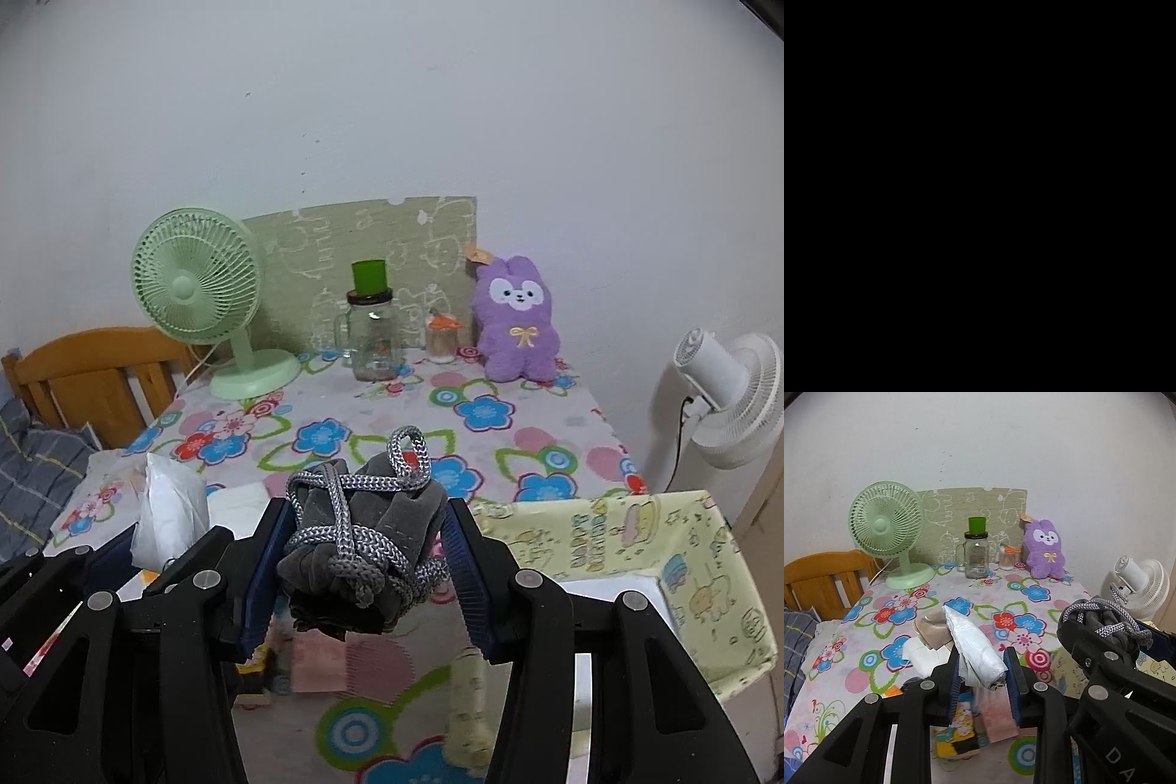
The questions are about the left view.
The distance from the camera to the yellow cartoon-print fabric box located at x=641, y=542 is 0.220 meters.
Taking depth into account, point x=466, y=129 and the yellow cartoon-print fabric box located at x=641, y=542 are 0.643 meters apart.
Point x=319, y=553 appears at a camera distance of 0.086 meters.
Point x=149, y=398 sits 0.802 meters from the camera.
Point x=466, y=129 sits 0.518 meters from the camera.
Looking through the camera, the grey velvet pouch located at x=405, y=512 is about 0.103 meters away.
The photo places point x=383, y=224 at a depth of 0.620 meters.
